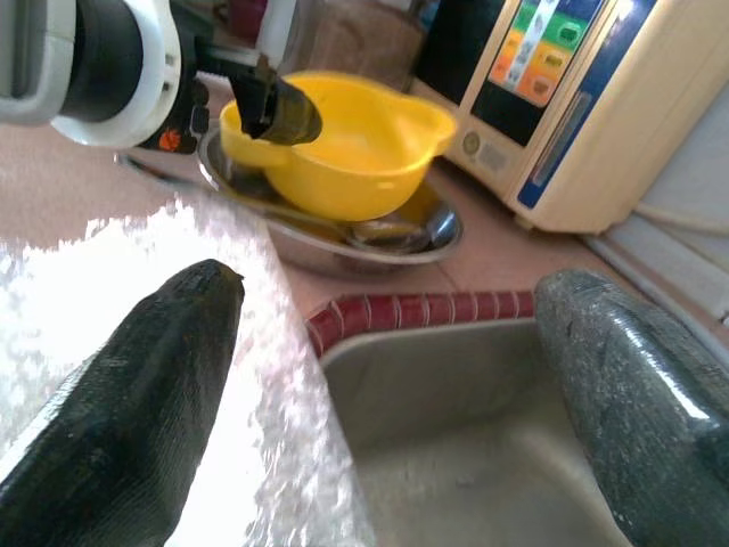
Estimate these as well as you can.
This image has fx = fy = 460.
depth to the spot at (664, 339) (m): 0.07
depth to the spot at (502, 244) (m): 0.36
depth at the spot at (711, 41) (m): 0.31
